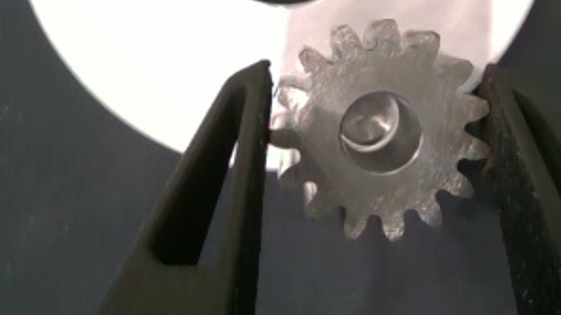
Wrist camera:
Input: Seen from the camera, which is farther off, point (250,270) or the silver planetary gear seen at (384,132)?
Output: The silver planetary gear seen at (384,132) is more distant.
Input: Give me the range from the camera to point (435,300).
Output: The depth is 0.184 m.
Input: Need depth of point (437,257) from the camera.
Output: Estimated at 0.180 m.
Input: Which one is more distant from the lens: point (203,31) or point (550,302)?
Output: That's point (203,31).
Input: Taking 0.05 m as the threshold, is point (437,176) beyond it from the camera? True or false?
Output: true
